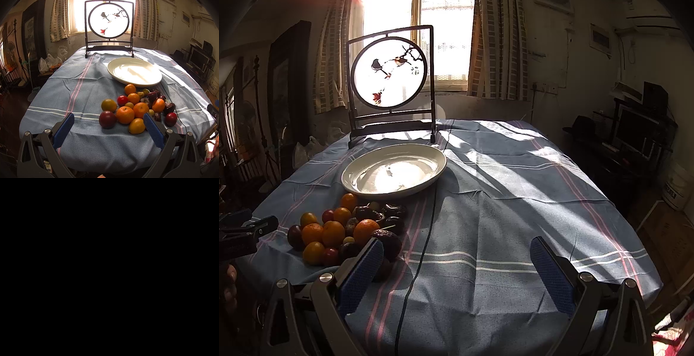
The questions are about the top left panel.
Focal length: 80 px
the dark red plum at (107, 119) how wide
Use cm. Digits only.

4.2

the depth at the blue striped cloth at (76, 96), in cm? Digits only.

27.0

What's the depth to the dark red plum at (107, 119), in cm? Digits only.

17.6

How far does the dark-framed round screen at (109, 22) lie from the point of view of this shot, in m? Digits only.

0.457

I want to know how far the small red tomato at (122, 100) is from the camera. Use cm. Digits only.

23.4

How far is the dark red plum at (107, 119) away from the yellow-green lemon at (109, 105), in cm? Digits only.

4.3

